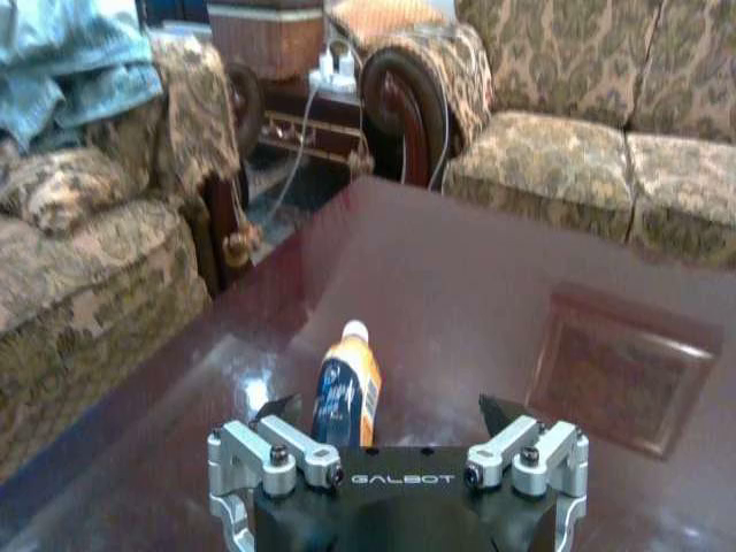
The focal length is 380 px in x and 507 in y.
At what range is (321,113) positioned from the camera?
1.437 meters

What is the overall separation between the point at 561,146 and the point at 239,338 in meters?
1.112

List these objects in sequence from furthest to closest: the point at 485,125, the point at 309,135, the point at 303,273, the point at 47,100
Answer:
the point at 309,135
the point at 485,125
the point at 47,100
the point at 303,273

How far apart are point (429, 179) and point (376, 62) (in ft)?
1.073

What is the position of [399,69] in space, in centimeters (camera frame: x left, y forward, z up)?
(-8.4, 116.0, 49.4)

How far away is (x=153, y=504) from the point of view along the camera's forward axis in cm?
33.4

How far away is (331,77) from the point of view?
1.416m

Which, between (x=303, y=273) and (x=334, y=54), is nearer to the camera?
(x=303, y=273)

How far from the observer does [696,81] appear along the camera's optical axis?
1.271m

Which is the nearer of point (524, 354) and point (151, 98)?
point (524, 354)

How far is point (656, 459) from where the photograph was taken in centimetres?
37.1

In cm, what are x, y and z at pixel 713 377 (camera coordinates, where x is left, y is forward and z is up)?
(-41.5, 45.2, -8.8)

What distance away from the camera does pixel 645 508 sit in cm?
33.7

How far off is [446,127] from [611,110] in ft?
2.335

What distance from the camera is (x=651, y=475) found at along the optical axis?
360 millimetres

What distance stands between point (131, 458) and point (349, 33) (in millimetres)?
1474

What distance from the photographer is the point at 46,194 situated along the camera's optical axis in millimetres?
765

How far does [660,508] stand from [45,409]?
3.069ft

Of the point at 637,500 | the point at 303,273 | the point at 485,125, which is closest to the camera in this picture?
the point at 637,500

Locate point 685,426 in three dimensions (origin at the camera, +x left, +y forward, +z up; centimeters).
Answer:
(-33.8, 40.0, -11.7)

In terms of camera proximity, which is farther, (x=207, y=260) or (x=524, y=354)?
(x=207, y=260)

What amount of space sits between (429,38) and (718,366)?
3.515 ft

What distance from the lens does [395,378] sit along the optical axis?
442mm
